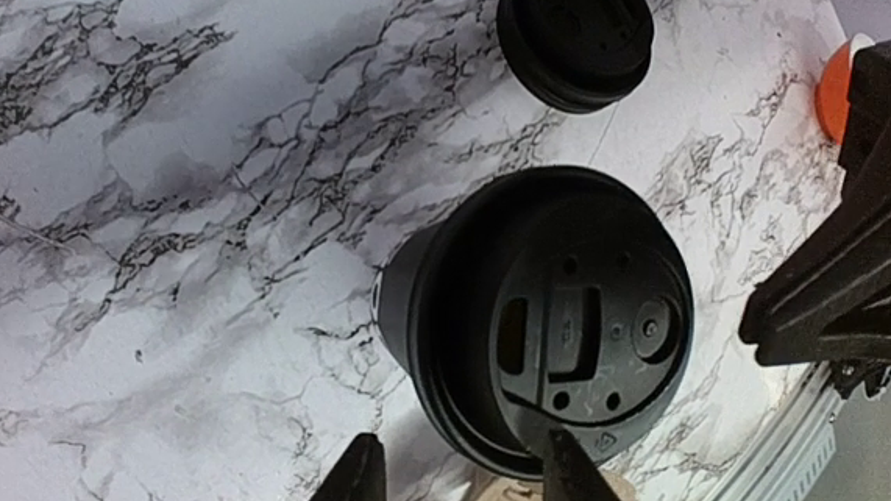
Nudging the black lid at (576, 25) sideways with fingers on its left side in the camera's view: away from the gripper or toward the gripper? -> Away from the gripper
Do you disagree or agree: the gripper isn't to the right of the black lid in the wrist camera image. -> Agree
Would the black cup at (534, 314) take up less of the picture if it were relocated to the black lid's position? -> Yes
Adding atmospheric haze in post, where far objects fade toward gray, which of the black lid or the black cup would fade more toward gray? -> The black lid
